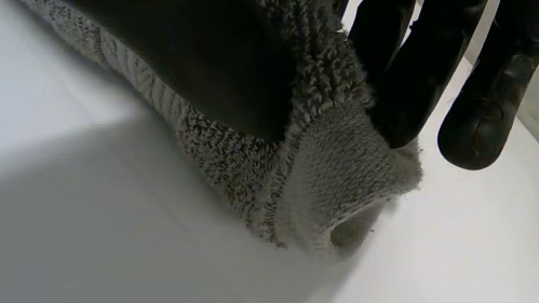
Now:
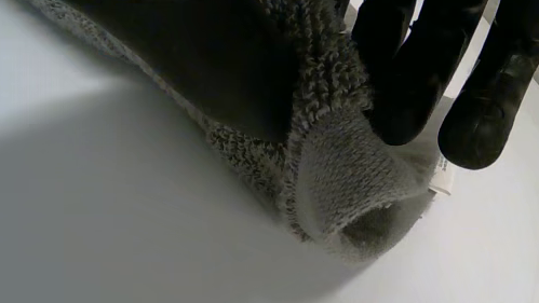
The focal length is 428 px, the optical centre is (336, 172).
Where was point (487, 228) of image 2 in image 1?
[466, 278]
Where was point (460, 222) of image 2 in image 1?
[437, 275]
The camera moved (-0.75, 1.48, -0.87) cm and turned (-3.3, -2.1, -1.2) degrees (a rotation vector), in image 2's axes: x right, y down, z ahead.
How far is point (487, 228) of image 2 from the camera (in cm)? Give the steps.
In image 1: (466, 278)
Lens distortion: small
Corrected for the turn = (466, 278) rotated by (3.3, 2.1, 1.2) degrees = (480, 256)
Disparity in y = 256 - 228 = 28 px
Pixels from centre = 256 - 172 = 84 px
Depth = (focal length * move down - pixels from centre * move ahead) / disparity = (428 * 1.48 - 84 * (-0.87)) / 28 = (633.44 - (-73.08)) / 28 = 706.52 / 28 = 25.2 cm
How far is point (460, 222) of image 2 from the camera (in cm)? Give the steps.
In image 1: (437, 275)
Lens distortion: small
Corrected for the turn = (437, 275) rotated by (3.3, 2.1, 1.2) degrees = (450, 252)
Disparity in y = 252 - 222 = 30 px
Pixels from centre = 252 - 172 = 80 px
Depth = (focal length * move down - pixels from centre * move ahead) / disparity = (428 * 1.48 - 80 * (-0.87)) / 30 = (633.44 - (-69.6)) / 30 = 703.04 / 30 = 23.4 cm
